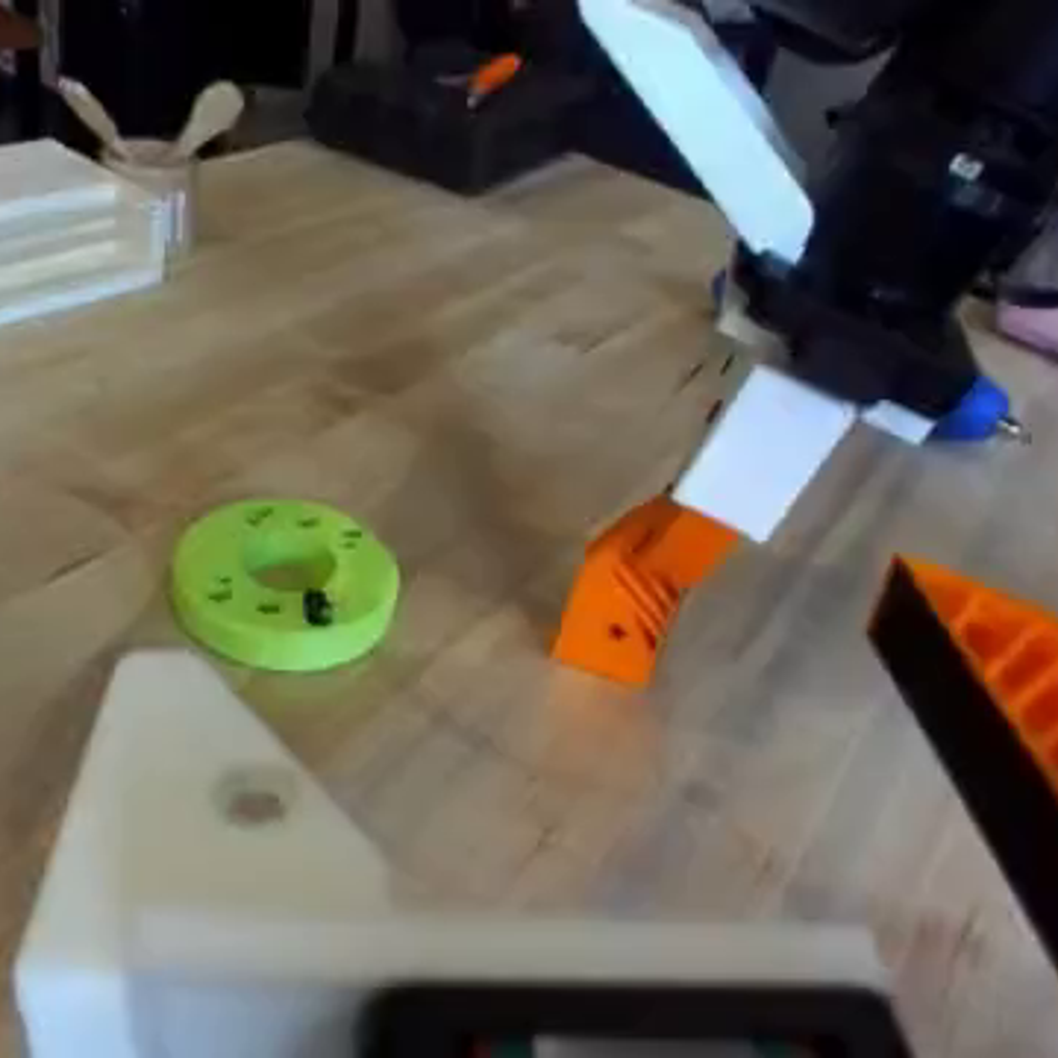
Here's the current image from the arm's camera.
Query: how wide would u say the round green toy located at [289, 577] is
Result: 0.085 m
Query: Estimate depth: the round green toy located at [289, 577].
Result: 0.434 m
